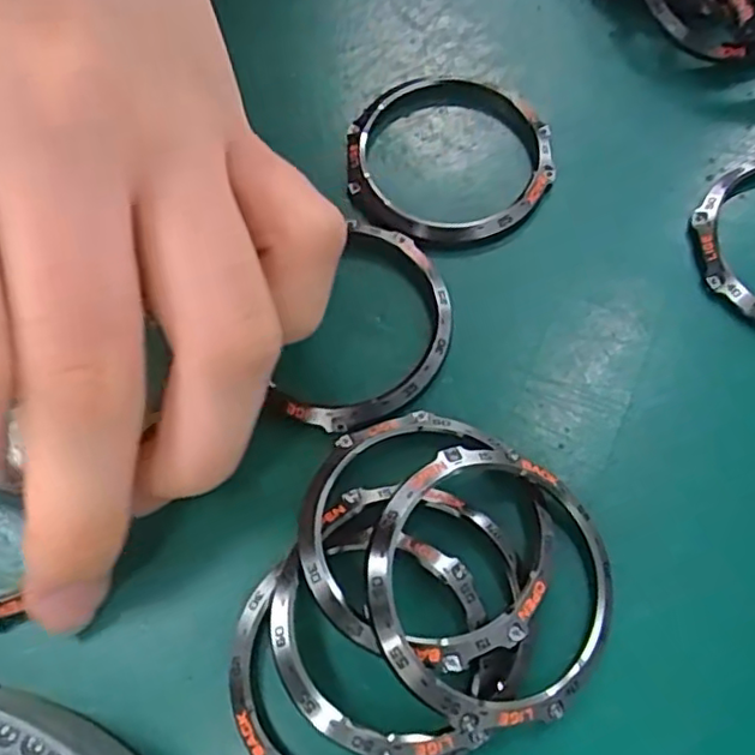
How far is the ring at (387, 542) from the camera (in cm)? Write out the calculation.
Endpoints: (479, 449), (479, 743)
True span ≈ 5.2 cm
Span in the image = 743 − 449 = 294 px
Focal length ≈ 720 px
Distance from the camera = focal length × true span ÷ span in the image = 720 × 5.2 ÷ 294 = 12.7 cm
